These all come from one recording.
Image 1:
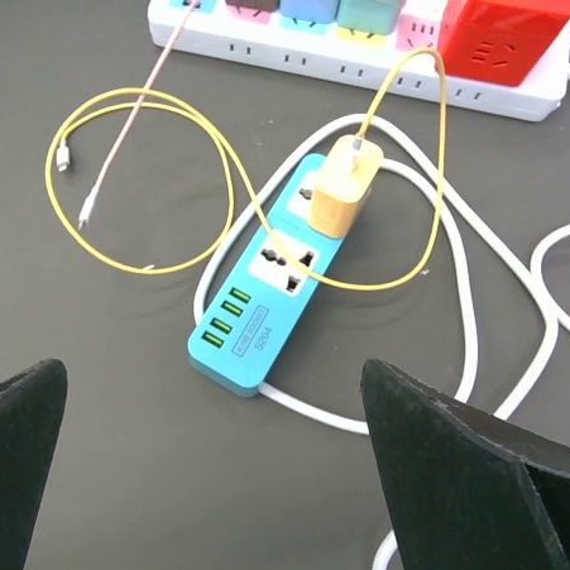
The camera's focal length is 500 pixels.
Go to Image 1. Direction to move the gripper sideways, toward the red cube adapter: right.
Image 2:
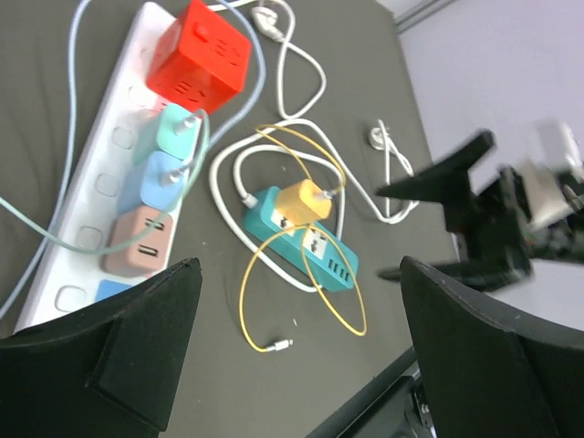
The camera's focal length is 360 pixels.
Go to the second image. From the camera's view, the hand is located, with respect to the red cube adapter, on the right.
